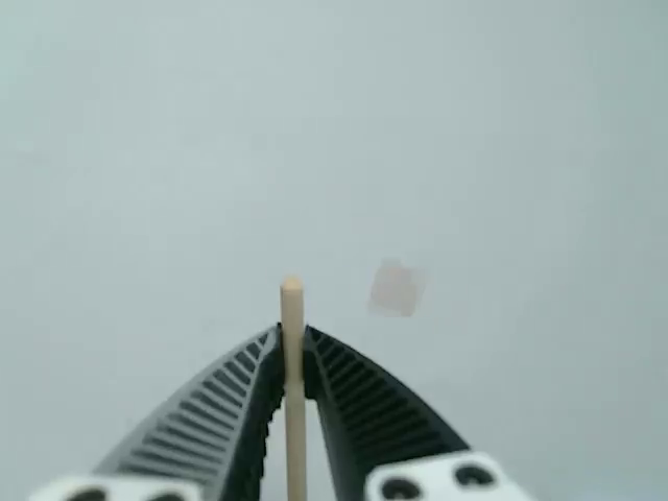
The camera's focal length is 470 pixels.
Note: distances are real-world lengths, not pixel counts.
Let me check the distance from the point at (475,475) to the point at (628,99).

about 24.3 inches

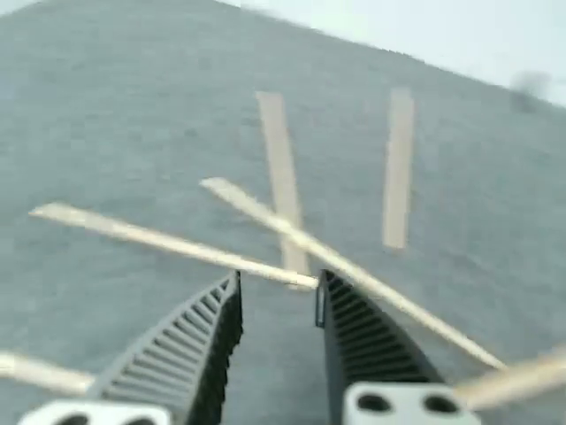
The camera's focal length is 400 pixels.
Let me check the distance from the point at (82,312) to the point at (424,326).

about 7.1 inches

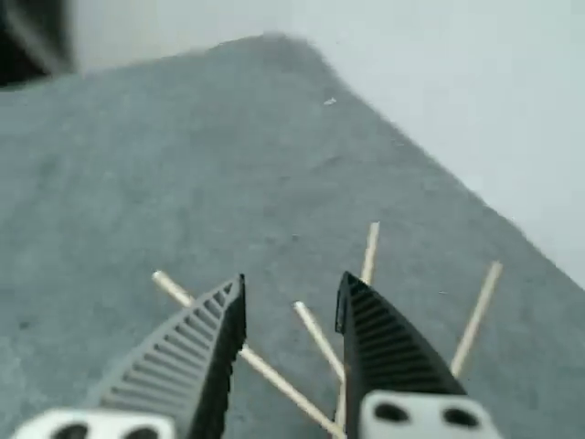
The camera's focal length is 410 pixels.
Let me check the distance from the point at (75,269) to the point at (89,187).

about 2.8 inches

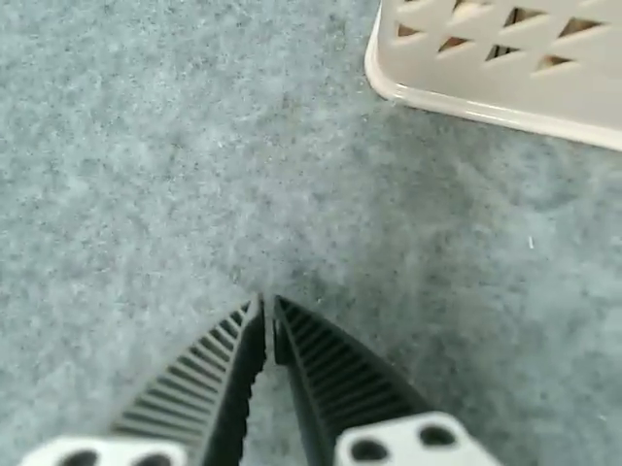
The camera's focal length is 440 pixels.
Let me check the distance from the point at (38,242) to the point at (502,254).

about 6.5 inches

